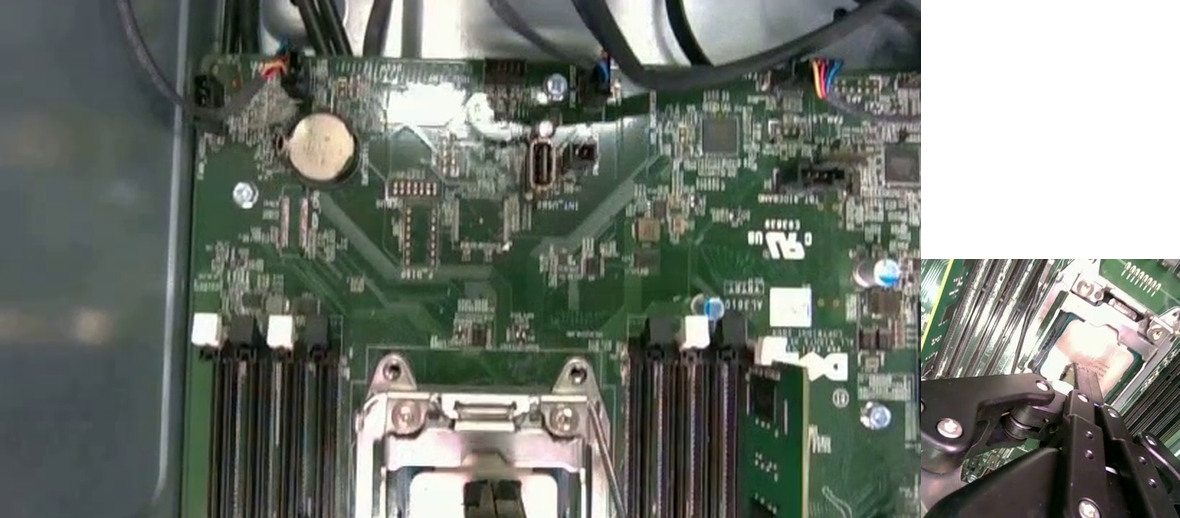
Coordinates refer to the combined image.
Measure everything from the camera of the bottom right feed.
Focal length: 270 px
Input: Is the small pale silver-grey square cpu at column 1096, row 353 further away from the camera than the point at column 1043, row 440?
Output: yes
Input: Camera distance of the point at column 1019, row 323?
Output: 15 centimeters
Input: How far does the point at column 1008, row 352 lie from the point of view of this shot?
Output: 16 centimeters
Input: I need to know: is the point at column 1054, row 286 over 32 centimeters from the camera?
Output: no
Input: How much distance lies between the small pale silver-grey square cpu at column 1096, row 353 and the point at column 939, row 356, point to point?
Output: 9 centimeters
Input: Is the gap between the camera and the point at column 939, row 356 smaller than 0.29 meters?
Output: yes
